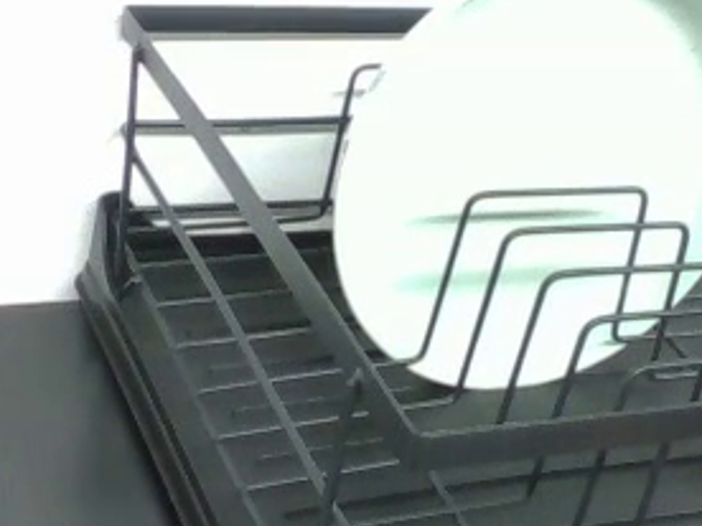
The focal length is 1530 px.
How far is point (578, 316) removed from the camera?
0.668m

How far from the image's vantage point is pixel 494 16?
0.606 metres

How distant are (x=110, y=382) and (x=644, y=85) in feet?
0.851

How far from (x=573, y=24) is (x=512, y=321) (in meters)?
0.129

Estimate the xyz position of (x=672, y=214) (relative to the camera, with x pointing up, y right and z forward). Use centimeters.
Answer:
(2.2, 14.3, 68.2)

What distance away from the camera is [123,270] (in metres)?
0.680

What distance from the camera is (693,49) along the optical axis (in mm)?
646

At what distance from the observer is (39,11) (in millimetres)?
643

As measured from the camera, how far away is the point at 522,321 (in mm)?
660

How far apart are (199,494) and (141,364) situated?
0.277ft

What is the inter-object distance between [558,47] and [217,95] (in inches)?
6.28

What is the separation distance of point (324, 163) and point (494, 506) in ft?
0.667

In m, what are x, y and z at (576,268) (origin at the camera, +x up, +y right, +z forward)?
(-0.002, 0.097, 0.659)

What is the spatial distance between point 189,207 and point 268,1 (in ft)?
0.340

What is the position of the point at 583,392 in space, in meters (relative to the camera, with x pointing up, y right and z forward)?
(-0.057, 0.102, 0.671)

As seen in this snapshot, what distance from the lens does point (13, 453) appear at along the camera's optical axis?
1.973ft

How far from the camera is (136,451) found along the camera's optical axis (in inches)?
24.23

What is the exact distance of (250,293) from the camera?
0.706 meters
